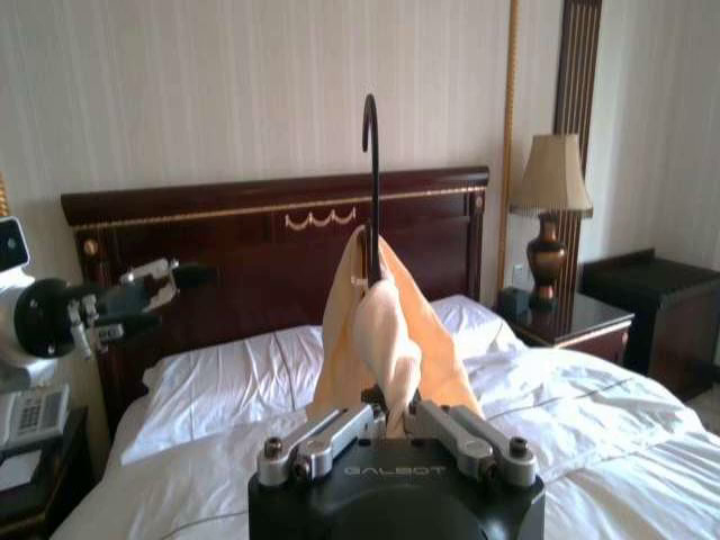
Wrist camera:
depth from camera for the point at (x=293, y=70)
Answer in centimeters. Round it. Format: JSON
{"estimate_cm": 162}
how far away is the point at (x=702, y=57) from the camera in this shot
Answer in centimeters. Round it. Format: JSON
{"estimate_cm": 251}
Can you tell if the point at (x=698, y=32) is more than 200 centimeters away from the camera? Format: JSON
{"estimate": true}
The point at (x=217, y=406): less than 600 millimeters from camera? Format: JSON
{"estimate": false}
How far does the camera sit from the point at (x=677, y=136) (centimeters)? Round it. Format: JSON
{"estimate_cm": 266}
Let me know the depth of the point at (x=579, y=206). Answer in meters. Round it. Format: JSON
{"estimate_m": 1.90}
